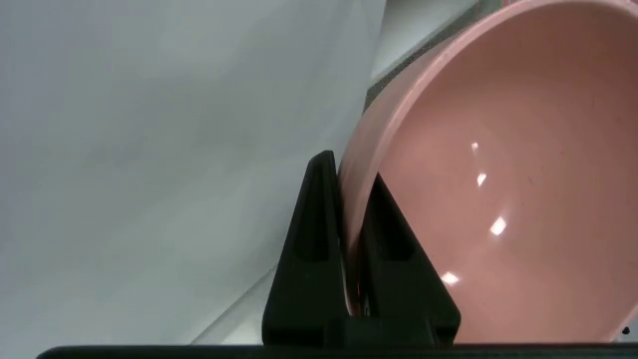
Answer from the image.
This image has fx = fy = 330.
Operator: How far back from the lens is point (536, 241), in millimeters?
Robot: 162 mm
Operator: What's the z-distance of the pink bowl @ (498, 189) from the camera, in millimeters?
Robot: 164 mm
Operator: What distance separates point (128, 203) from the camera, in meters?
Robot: 0.202 m
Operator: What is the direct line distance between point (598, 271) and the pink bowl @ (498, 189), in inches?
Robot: 2.2 in
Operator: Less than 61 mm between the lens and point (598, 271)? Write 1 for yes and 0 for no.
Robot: 0
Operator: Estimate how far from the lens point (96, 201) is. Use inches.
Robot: 7.2 in
